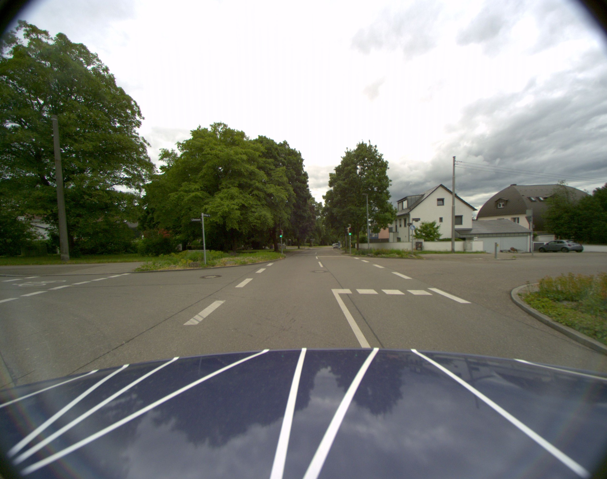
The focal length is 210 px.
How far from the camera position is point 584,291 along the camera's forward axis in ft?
13.7

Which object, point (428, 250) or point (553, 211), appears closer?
point (428, 250)

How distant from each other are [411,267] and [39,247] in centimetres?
3052

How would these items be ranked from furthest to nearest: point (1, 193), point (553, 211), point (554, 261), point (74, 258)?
point (553, 211) → point (74, 258) → point (554, 261) → point (1, 193)

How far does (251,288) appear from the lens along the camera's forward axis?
24.1 ft

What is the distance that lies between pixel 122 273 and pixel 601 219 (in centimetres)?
4704

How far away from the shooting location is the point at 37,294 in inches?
273

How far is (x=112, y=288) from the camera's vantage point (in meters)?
7.74

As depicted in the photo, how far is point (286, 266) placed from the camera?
13271mm

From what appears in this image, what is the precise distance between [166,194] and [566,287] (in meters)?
27.3

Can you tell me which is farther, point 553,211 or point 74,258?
point 553,211

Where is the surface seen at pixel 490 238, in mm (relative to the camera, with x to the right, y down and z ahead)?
(24008, -460, 27553)

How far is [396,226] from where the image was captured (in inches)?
1488

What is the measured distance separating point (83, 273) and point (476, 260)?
79.3ft

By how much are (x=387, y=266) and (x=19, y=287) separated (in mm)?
16389

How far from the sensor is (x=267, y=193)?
22935 millimetres

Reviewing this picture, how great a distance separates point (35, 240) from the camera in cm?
1893

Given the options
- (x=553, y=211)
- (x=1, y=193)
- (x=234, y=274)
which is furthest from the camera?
(x=553, y=211)

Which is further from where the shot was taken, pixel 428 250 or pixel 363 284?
pixel 428 250

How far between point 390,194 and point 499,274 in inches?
665

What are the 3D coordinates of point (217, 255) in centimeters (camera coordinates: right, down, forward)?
(-661, 105, 1611)

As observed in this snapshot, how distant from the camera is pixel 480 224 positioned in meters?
29.7

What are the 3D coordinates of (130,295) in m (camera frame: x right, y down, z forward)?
(-5.51, 1.68, 6.73)
